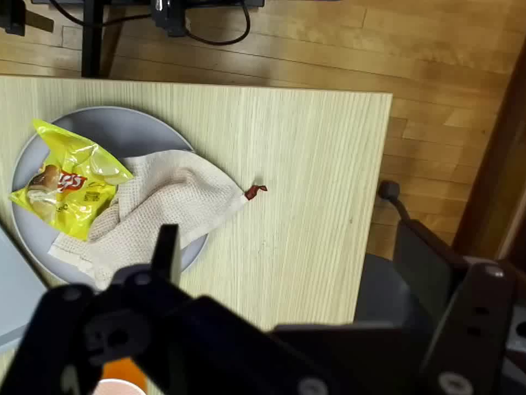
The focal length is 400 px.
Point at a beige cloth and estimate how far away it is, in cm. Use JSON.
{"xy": [180, 192], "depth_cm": 50.0}
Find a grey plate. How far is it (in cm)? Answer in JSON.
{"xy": [132, 133], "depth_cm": 50.7}
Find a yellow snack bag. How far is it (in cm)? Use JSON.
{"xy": [68, 192], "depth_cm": 48.2}
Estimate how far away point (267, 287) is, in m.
0.585
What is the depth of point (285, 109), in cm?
50.7
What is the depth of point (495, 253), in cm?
139.9
